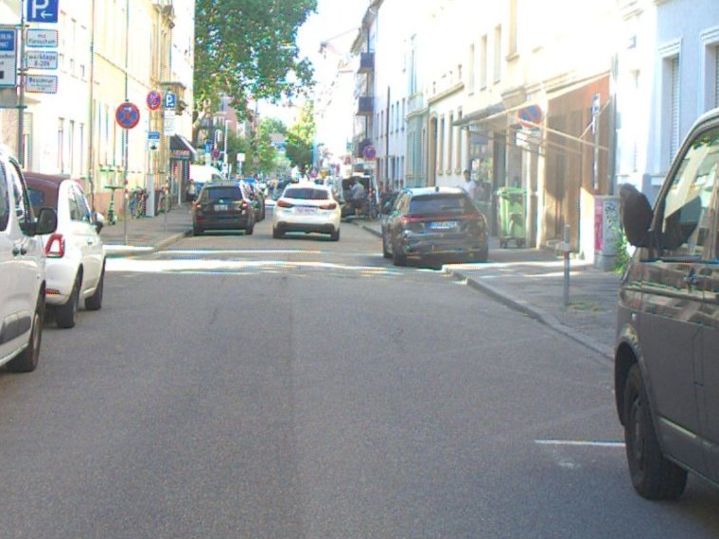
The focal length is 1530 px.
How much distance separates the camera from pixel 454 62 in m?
53.1

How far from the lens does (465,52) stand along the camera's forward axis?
162 ft

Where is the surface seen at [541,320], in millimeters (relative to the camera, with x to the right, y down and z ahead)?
(2170, 568, 18282)

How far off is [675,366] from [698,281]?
0.57 meters

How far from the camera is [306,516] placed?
7059 millimetres

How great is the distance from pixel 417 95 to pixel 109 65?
19.4 m

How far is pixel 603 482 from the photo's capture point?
814cm

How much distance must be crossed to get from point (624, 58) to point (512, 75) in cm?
1230

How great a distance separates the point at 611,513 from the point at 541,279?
54.5 ft

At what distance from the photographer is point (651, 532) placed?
705cm

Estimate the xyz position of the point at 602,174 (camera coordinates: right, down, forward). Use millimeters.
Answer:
(4740, -1774, 29905)

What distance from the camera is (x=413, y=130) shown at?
6717cm

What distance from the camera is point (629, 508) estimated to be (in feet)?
24.8

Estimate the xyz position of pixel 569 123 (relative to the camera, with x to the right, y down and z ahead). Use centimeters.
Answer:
(433, -288, 3152)

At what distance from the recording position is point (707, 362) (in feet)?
21.9

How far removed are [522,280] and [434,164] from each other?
123 ft

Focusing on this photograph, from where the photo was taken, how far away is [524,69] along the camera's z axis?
37.2 meters

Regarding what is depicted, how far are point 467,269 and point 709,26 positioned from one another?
698 cm
